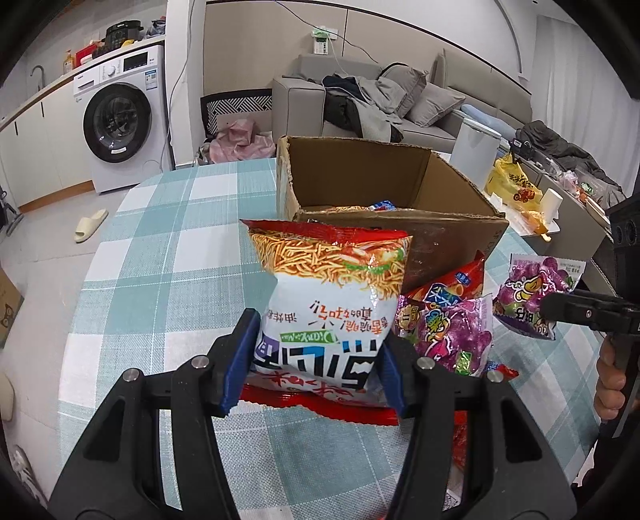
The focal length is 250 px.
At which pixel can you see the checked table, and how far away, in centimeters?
(160,256), 28.4 centimeters

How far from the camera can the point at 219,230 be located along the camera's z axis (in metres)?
0.332

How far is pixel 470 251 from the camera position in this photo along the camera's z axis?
0.208m

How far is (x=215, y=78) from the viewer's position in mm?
1663

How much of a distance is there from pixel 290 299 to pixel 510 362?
257mm

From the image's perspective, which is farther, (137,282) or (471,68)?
(471,68)

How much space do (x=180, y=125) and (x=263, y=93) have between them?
0.848 m

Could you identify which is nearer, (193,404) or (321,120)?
(193,404)

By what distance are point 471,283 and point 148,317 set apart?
0.332 m

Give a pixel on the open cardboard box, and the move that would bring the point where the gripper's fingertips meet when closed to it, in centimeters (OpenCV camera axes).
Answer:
(384,188), offset (10.2, -12.4, 20.5)

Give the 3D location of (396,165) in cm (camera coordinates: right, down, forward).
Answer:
(11.7, -12.1, 32.2)

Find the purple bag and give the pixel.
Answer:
[536, 288]

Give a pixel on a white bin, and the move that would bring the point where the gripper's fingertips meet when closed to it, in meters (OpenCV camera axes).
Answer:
[476,148], offset (0.548, -0.377, 0.511)

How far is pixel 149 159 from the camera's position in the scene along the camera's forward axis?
138.4 cm

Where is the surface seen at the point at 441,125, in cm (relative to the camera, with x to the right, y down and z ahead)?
(111.4, -108.7, 173.5)

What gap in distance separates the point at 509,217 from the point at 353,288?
92.4cm

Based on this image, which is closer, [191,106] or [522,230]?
[522,230]

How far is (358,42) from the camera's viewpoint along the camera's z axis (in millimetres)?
1627

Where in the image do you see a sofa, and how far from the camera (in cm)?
(301,112), 124.2 cm

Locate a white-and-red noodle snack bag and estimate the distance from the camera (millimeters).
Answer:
[332,296], 96 millimeters

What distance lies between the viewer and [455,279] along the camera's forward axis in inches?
8.18

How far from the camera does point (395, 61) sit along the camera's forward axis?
1.794 m

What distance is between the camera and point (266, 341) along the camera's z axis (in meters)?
0.094
